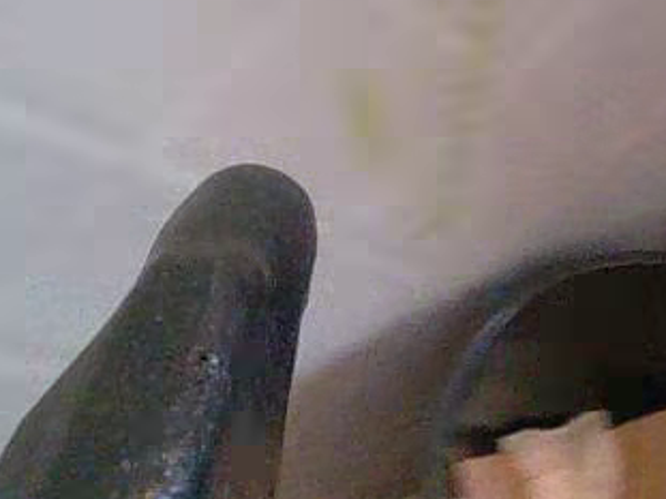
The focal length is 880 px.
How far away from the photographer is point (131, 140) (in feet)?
1.11

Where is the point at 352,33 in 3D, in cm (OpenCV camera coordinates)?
(0.8, -8.5, 34.0)

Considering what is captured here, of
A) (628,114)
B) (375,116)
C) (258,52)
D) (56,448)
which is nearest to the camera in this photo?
(56,448)

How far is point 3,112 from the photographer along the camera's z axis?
31.0 centimetres

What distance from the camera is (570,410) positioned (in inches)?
22.87

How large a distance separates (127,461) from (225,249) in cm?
2.4

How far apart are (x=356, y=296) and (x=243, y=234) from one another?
39.0cm

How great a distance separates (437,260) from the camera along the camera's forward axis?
478 millimetres

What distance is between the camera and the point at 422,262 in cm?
47.5

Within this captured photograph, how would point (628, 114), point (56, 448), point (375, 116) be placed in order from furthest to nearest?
point (628, 114) > point (375, 116) > point (56, 448)

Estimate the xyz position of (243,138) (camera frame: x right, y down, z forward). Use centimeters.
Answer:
(-3.5, -4.5, 35.9)

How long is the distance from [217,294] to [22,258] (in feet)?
1.01

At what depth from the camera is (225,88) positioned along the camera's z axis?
338mm

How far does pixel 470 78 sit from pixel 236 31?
0.12 metres

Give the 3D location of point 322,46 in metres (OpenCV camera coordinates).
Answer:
(-0.004, -0.079, 0.339)

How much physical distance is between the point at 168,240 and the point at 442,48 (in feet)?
0.97

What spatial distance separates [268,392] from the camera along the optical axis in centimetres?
8.2

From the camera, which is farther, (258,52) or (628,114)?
(628,114)

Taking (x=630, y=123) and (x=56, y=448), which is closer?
(x=56, y=448)

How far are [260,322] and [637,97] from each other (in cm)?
40.9

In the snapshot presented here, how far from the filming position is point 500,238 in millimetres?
485

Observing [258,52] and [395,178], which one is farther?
[395,178]

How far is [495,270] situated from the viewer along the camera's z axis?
508 mm
